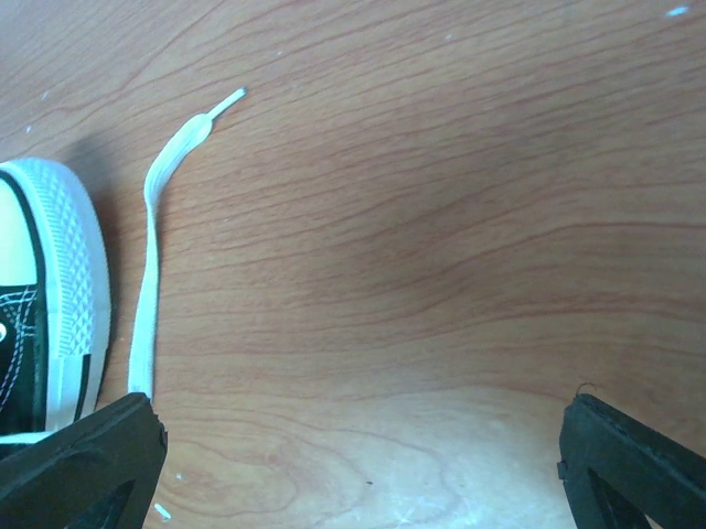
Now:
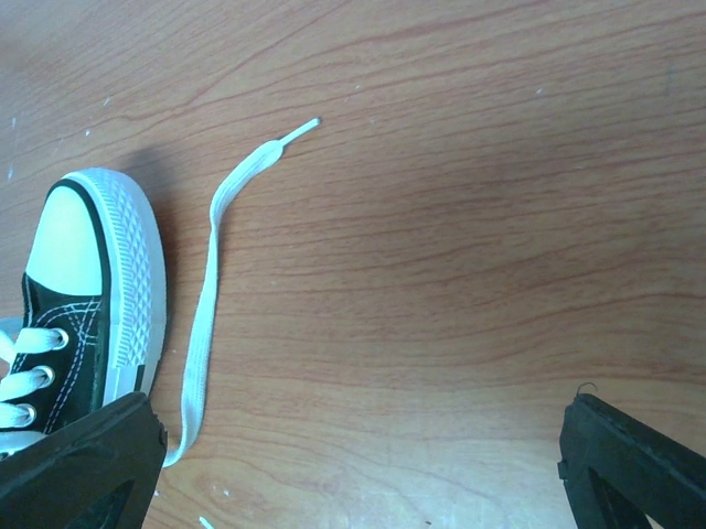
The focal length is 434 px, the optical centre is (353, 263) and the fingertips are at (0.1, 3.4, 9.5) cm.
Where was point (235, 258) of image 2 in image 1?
[174, 238]
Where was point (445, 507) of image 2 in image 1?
[384, 465]
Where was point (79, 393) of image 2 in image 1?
[22, 387]
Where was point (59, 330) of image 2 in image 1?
out of view
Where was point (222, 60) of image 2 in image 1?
[152, 40]
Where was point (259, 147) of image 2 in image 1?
[188, 121]
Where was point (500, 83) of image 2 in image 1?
[412, 33]
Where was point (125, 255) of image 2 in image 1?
[59, 241]
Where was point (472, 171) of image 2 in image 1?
[391, 124]
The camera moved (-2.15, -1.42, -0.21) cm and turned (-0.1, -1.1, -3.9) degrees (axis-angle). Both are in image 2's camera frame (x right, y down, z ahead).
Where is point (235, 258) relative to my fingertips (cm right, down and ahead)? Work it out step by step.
Same point in image 1: (174, 238)
Lens distortion: small
Without the rotation = (174, 238) rotated by (0.1, 1.1, 3.9) degrees = (186, 226)
Disparity in x = 186 - 235 = -49 px
Pixels from centre = 186 - 353 = -167 px
Depth = (focal length * move right - pixels from centre * move ahead) / disparity = (434 * (-2.15) - (-167) * (-0.21)) / (-49) = (-933.1 - 35.07) / (-49) = -968.17 / (-49) = 19.8 cm
Right of the camera = (x - centre x) * depth / focal length = (235 - 353) * 19.8 / 434 = -5.4 cm
Down from the camera = (y - centre y) * depth / focal length = (258 - 263) * 19.8 / 434 = -0.2 cm
From the fingertips = (right, down, depth) - fingertips = (-5.4, -0.2, 19.8) - (0.1, 3.4, 9.5) = (-5.5, -3.6, 10.3) cm
Would the fingertips close on that exact spot? no
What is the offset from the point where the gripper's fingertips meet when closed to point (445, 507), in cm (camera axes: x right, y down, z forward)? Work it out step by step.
Same point in image 1: (384, 465)
Lens distortion: small
Without the rotation = (384, 465) rotated by (0.1, 1.1, 3.9) degrees = (379, 466)
Disparity in x = 379 - 445 = -66 px
Pixels from centre = 379 - 353 = 26 px
Depth = (focal length * move right - pixels from centre * move ahead) / disparity = (434 * (-2.15) - 26 * (-0.21)) / (-66) = (-933.1 - (-5.46)) / (-66) = -927.64 / (-66) = 14.1 cm
Right of the camera = (x - centre x) * depth / focal length = (445 - 353) * 14.1 / 434 = 3.0 cm
Down from the camera = (y - centre y) * depth / focal length = (507 - 263) * 14.1 / 434 = 7.9 cm
From the fingertips = (right, down, depth) - fingertips = (3.0, 7.9, 14.1) - (0.1, 3.4, 9.5) = (2.9, 4.5, 4.6) cm
Would the fingertips close on that exact spot? no
